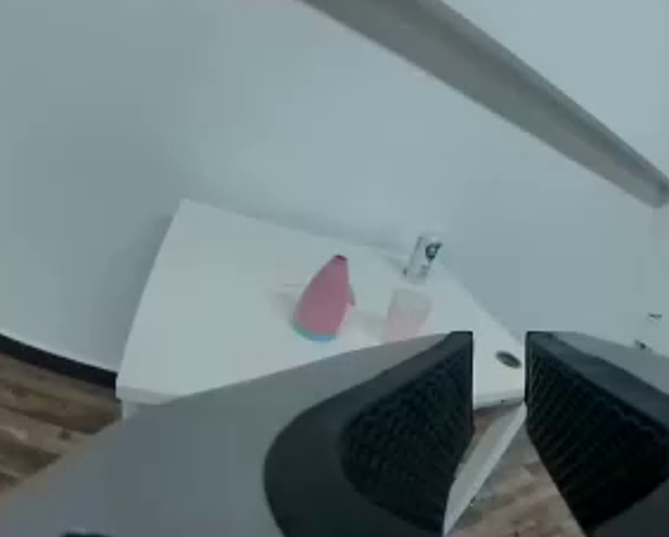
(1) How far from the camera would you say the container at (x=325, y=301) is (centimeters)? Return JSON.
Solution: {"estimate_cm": 66.3}
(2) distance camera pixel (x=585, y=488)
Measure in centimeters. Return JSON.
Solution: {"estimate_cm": 7.4}
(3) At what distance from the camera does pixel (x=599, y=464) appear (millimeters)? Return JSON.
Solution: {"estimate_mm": 67}
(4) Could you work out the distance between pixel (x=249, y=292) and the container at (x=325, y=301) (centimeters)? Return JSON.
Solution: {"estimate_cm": 16.3}
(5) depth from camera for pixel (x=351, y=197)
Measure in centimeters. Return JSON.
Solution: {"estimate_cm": 110.2}
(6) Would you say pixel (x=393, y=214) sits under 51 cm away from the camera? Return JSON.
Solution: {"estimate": false}
